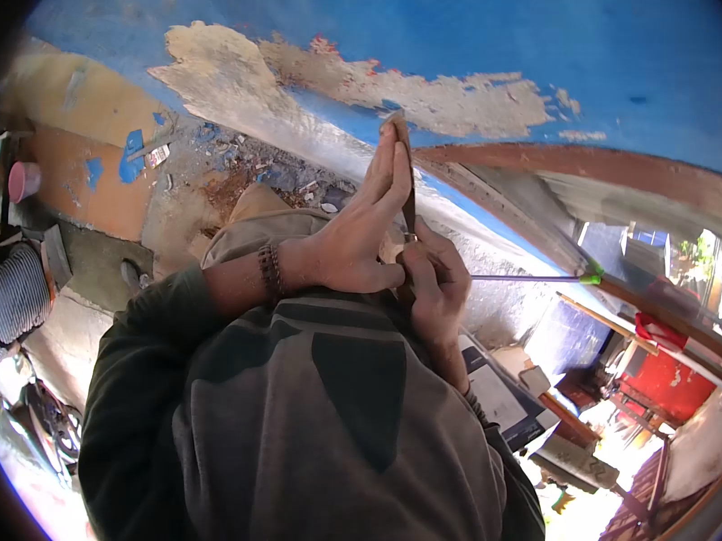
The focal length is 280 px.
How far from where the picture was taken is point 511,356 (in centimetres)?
179.3

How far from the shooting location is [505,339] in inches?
73.99

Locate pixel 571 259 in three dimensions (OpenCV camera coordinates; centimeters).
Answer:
(54.1, -2.5, 56.9)

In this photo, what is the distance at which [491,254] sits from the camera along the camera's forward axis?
1.50m

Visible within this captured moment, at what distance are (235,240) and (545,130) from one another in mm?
407

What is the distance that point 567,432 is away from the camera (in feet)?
3.64

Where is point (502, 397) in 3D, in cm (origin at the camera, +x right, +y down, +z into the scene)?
(64.6, 60.1, 107.8)

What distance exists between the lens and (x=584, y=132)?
0.10 metres

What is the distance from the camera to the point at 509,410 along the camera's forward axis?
1.00 metres

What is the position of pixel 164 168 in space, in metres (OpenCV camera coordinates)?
(-0.838, -0.415, 0.902)

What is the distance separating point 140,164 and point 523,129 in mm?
1348

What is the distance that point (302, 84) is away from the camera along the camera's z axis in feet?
0.76

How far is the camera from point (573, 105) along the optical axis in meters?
0.09

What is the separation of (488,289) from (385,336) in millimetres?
1564

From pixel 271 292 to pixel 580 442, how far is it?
196.5cm

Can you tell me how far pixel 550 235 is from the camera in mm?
495
